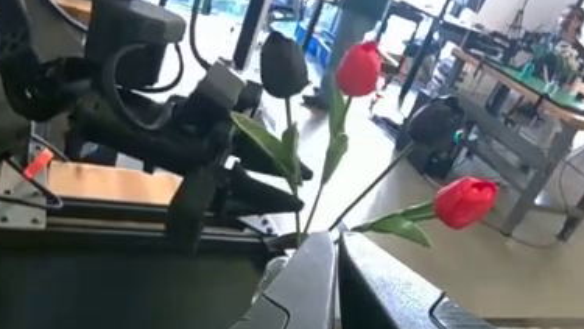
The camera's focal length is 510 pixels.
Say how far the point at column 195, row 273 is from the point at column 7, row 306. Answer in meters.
Around 0.21 meters.
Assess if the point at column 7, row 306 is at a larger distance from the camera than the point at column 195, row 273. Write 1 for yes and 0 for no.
0
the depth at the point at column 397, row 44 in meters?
About 4.77 meters from the camera.
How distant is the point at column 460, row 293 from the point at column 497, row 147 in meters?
Roughly 1.67 meters.
